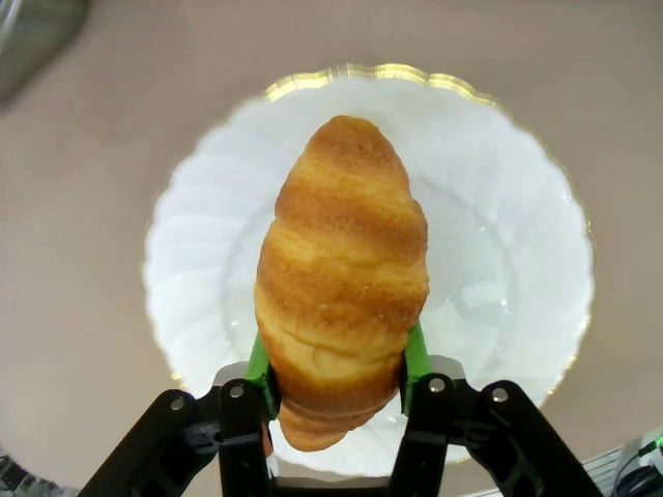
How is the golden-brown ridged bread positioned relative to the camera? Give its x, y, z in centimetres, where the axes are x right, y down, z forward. (0.3, 0.4, 10.4)
